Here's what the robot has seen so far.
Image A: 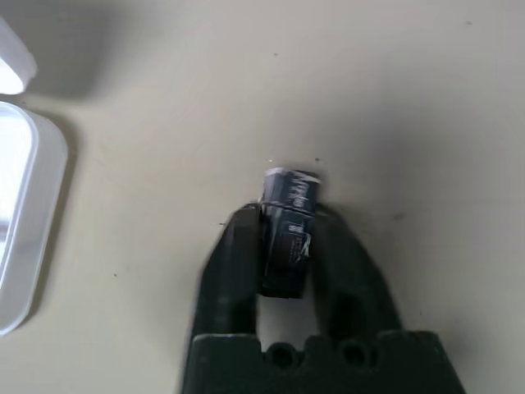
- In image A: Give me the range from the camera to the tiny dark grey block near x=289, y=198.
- 10.6 cm
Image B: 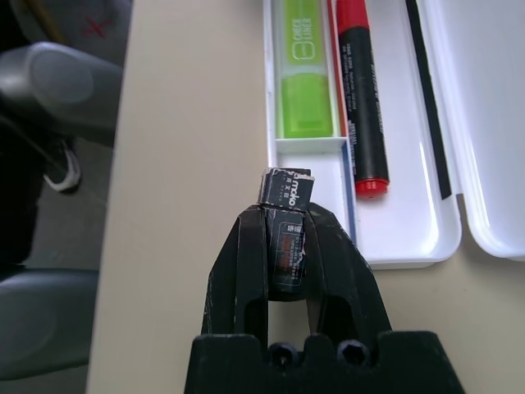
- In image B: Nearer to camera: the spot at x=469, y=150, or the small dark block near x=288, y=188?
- The small dark block near x=288, y=188
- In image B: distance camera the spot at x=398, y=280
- 15.4 cm
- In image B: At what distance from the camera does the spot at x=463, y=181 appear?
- 15.1 cm
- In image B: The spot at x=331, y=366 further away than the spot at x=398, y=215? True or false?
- False
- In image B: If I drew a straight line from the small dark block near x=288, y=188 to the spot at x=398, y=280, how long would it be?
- 8.5 cm
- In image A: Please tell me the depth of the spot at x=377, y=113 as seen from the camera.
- 12.2 cm
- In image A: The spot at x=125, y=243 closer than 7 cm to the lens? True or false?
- False
